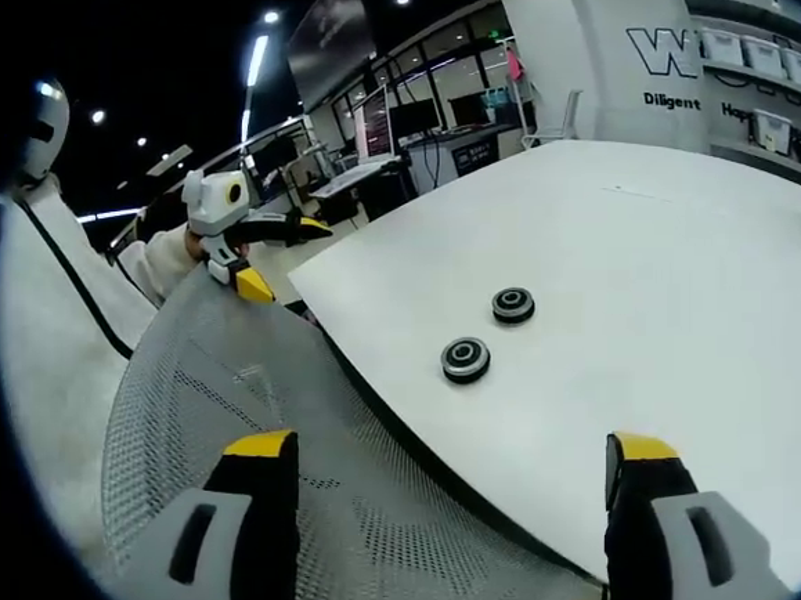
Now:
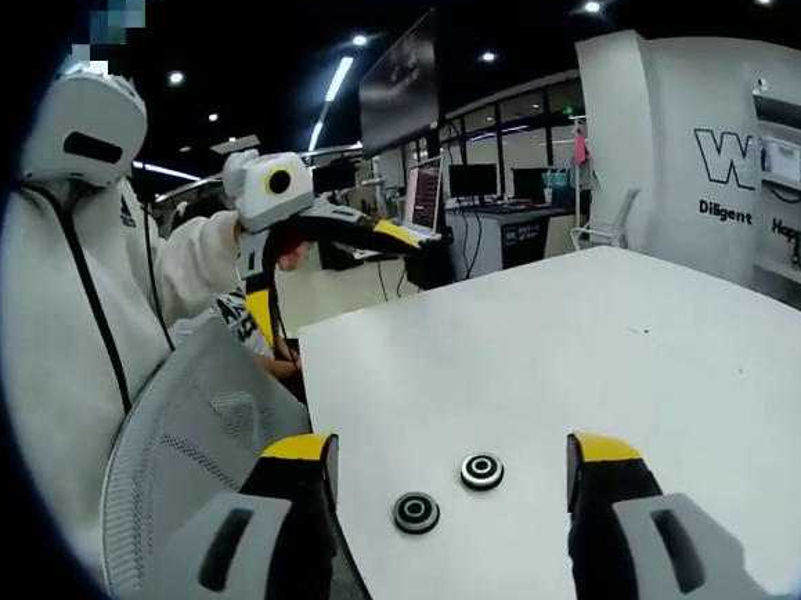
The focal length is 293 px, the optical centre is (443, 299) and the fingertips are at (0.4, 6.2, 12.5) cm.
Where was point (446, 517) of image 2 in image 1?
[493, 356]
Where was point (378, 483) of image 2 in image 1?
[413, 351]
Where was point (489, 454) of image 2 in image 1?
[515, 288]
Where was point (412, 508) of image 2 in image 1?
[460, 352]
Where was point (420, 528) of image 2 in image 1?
[471, 373]
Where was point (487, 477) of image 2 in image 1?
[519, 307]
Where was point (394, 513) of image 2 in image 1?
[443, 362]
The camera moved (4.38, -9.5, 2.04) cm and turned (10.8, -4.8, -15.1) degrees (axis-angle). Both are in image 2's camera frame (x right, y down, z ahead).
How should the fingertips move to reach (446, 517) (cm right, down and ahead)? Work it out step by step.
In image 1: (493, 356)
Lens distortion: too large to triangulate
Depth ~ 22.3 cm
Right of the camera ~ 0.3 cm
Down from the camera ~ 20.9 cm
Offset = (right, down, depth) - fingertips = (0.3, 20.9, 22.3) - (0.4, 6.2, 12.5) = (-0.1, 14.7, 9.8) cm
Between the fingers? no
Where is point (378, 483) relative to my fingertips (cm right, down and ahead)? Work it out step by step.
In image 1: (413, 351)
Lens distortion: too large to triangulate
Depth ~ 26.5 cm
Right of the camera ~ -7.0 cm
Down from the camera ~ 19.8 cm
Offset = (right, down, depth) - fingertips = (-7.0, 19.8, 26.5) - (0.4, 6.2, 12.5) = (-7.4, 13.6, 14.0) cm
Between the fingers? no
